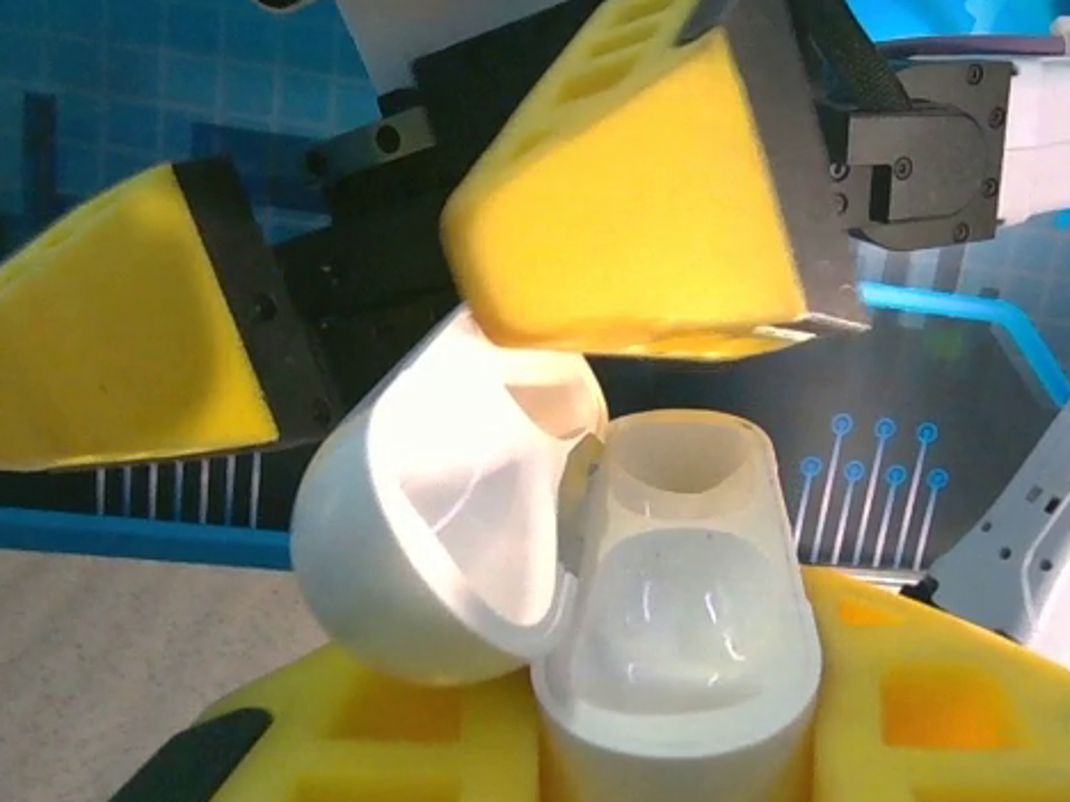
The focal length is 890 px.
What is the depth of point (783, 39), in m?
0.115
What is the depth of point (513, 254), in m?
0.084
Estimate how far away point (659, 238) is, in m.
0.090
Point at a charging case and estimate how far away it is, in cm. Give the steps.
Position in the image: (671, 629)
Edge pixels: (379, 386), (803, 759)
Size in pixels = √((803 − 379)² + (759 − 386)²) = 565 px
Real size ≈ 4.0 cm
Depth = focal length × real size ÷ size in pixels = 890 × 4.0 ÷ 565 = 6.3 cm
